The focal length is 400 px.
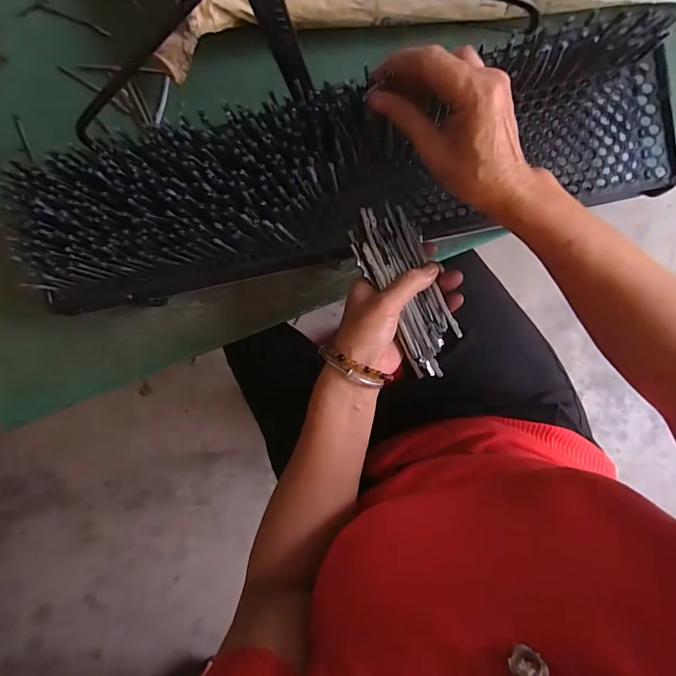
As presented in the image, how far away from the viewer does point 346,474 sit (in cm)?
35.0

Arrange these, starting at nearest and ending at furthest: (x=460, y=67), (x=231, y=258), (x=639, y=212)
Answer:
(x=460, y=67), (x=231, y=258), (x=639, y=212)

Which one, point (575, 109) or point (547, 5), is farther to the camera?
point (547, 5)

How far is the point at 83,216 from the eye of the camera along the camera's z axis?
1.179ft

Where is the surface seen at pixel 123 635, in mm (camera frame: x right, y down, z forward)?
(-665, 922, 1235)

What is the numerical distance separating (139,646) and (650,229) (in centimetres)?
185.6

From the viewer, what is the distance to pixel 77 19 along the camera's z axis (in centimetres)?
47.2

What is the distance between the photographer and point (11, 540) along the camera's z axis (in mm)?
1254

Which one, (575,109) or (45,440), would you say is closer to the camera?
(575,109)

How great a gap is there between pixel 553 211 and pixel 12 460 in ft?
5.039

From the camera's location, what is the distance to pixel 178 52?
16.66 inches

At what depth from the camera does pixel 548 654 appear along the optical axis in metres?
0.195

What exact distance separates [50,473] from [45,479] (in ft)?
0.073

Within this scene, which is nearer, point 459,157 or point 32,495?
point 459,157

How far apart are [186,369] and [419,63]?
1043 mm

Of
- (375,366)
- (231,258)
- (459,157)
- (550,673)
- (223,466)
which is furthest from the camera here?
(223,466)

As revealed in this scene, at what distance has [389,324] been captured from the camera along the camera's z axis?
330mm

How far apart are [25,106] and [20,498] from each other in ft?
4.080

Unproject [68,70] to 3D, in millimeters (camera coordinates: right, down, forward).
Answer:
(-327, -324, 484)

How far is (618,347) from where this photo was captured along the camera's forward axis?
306 mm

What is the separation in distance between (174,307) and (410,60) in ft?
1.175

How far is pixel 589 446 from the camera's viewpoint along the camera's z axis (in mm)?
427

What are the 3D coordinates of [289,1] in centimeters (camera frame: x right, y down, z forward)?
(-4.8, -33.1, 39.3)
